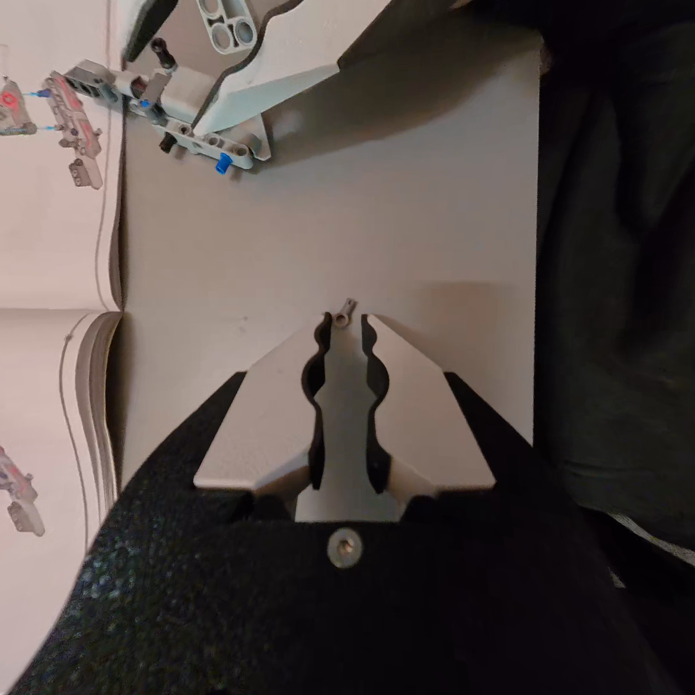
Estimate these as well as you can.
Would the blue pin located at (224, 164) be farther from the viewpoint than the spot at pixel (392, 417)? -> yes
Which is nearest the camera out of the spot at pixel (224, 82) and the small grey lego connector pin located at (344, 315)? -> spot at pixel (224, 82)
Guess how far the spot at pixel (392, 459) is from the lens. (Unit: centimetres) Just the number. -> 6.9
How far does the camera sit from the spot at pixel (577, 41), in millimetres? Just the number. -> 166
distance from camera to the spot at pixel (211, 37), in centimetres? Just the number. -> 9.7
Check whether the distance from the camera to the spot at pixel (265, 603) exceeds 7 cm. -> no
